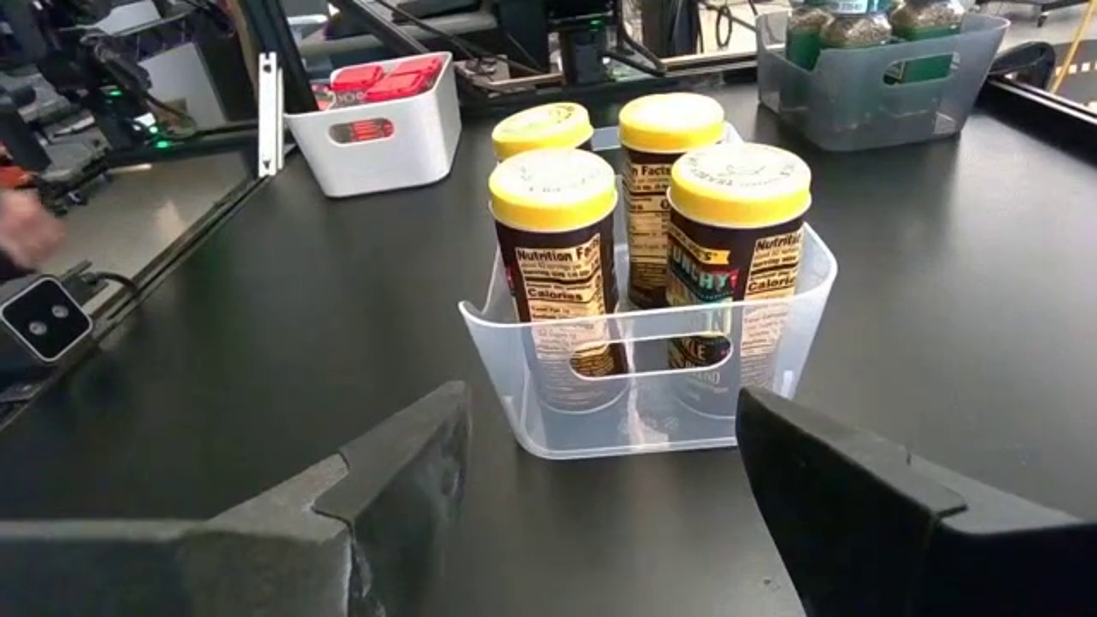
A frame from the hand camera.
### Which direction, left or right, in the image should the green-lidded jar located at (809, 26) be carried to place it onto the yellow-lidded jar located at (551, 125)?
left

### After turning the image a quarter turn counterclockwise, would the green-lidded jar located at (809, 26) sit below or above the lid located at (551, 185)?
above

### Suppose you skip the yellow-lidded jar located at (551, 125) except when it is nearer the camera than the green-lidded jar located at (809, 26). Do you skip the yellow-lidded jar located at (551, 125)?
no

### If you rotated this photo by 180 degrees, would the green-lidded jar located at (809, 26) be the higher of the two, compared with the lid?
no

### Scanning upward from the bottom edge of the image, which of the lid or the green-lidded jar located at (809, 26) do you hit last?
the green-lidded jar

